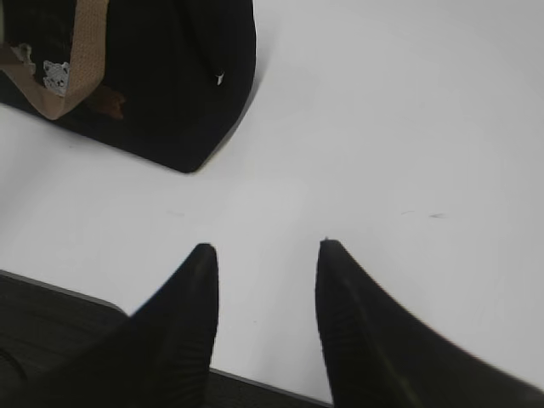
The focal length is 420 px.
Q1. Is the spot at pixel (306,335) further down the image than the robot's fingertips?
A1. Yes.

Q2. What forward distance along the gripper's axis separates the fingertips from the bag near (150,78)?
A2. About 251 millimeters.

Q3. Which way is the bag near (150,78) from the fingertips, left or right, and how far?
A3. Left by 93 millimeters.

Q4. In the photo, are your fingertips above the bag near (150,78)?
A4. No.

